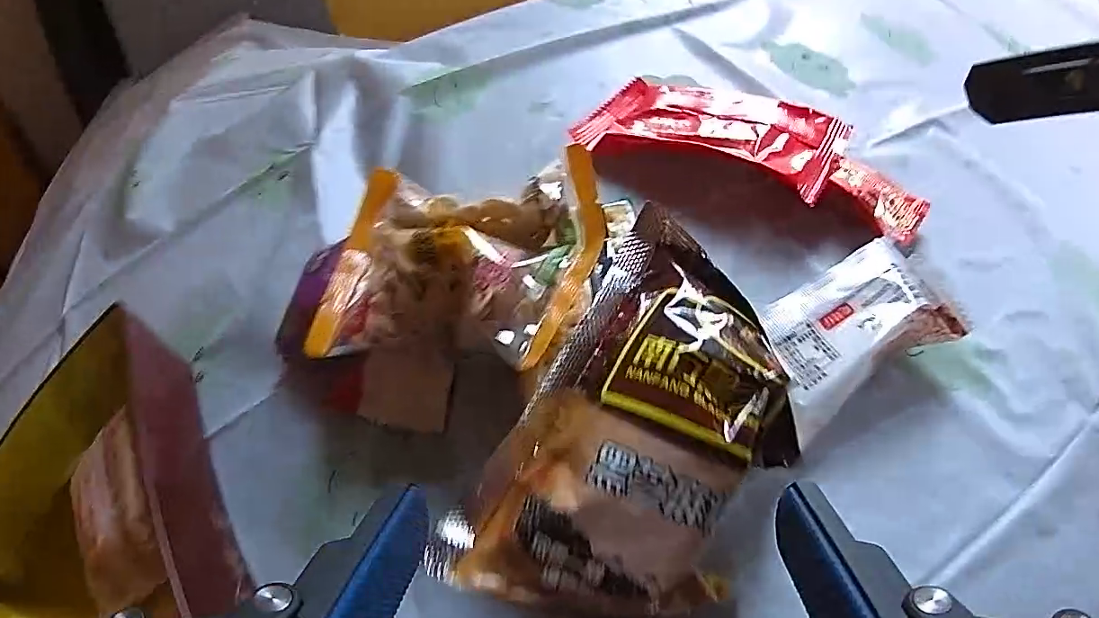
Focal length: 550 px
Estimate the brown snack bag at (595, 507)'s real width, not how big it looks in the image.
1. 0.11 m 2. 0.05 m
2. 0.05 m
